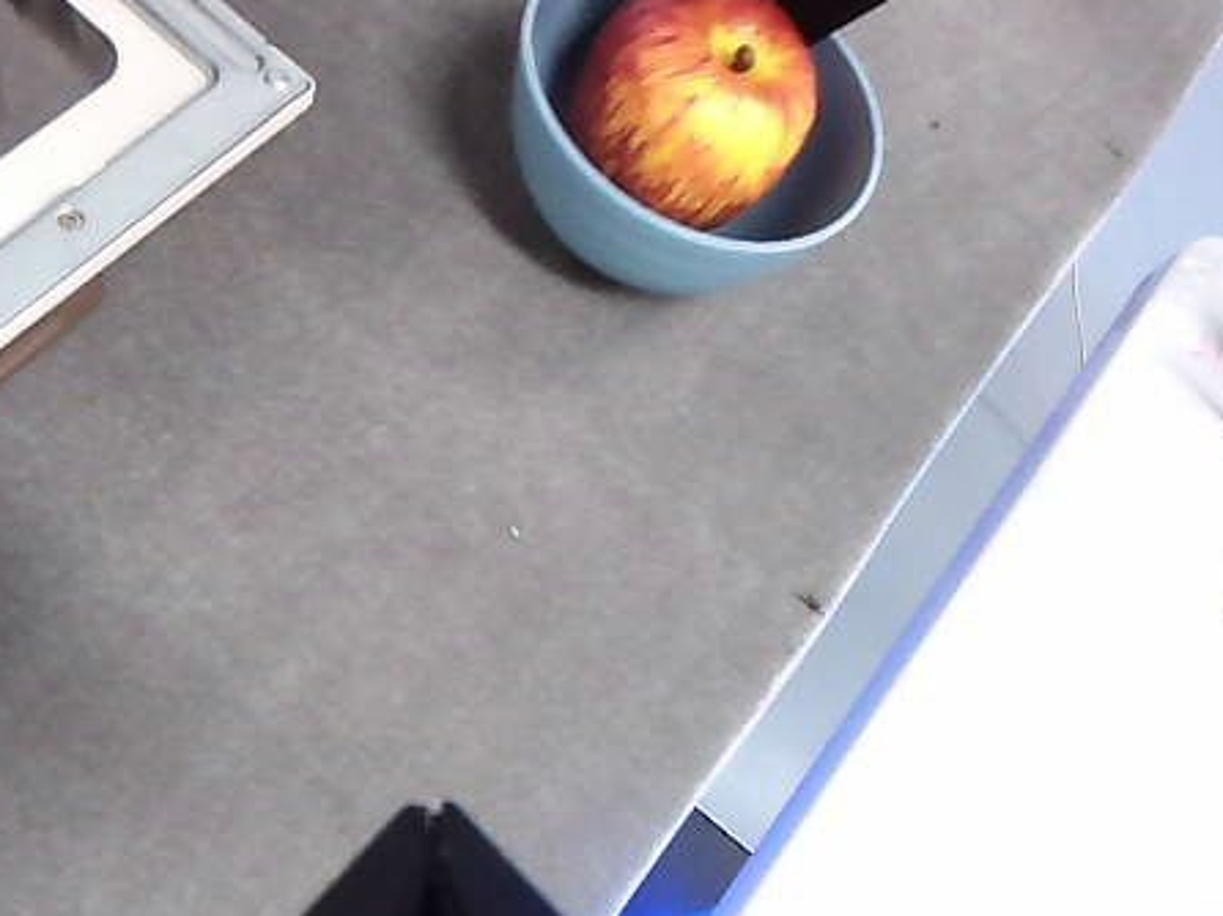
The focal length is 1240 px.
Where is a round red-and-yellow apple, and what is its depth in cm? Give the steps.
Position in the image: (692, 111)
Edge pixels: (613, 179), (784, 8)
Apparent span = √((784 − 613)² + (179 − 8)²) = 242 px
Real span ≈ 7.2 cm
Depth = focal length × real span ÷ apparent span = 1240 × 7.2 ÷ 242 = 36.9 cm
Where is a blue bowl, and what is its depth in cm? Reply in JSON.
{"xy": [632, 242], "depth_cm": 38.0}
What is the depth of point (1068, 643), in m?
0.41
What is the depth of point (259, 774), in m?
0.35
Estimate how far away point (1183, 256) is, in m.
0.48
